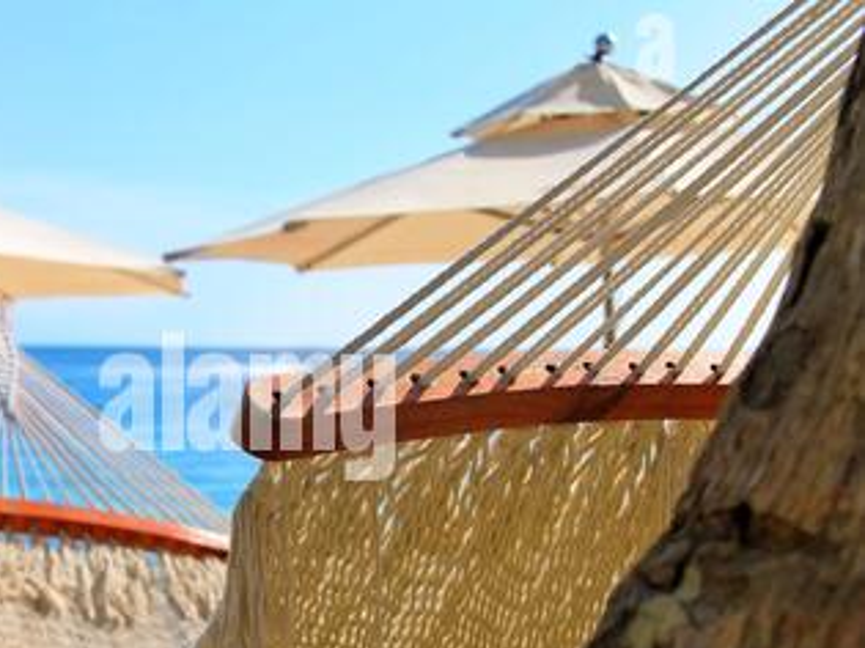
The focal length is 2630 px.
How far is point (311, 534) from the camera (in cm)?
419.3
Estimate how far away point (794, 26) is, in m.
4.566
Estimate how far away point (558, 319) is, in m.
4.438
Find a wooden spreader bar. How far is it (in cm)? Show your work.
Position in the image: (465, 405)
Edges: (240, 421), (734, 377)
Size in the image = √((734 - 240)² + (421 - 377)²) = 496 px
True size ≈ 80.7 cm
Depth = focal length · true size / size in the image = 2630 · 80.7 / 496 = 427.9 cm
